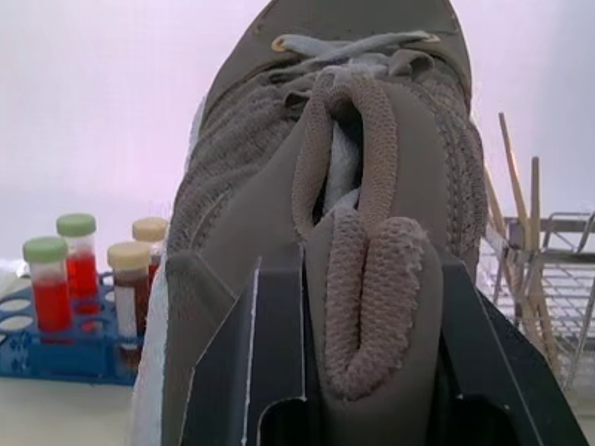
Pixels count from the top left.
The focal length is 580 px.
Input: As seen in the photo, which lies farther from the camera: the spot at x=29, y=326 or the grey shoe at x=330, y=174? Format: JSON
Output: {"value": "spot at x=29, y=326"}
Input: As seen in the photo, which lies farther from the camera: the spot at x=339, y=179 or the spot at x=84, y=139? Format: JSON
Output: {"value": "spot at x=84, y=139"}
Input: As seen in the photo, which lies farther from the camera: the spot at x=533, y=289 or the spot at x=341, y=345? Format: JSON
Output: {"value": "spot at x=533, y=289"}
